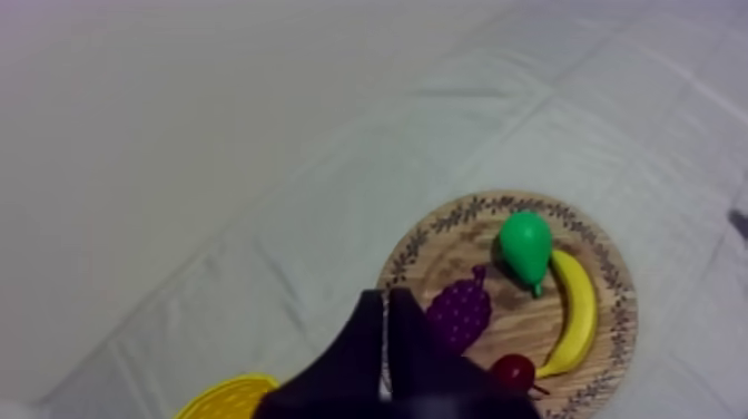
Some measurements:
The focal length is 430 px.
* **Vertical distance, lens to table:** 50.9 cm
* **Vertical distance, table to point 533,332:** 0.0 cm
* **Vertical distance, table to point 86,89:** 31.5 cm
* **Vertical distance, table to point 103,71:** 31.7 cm
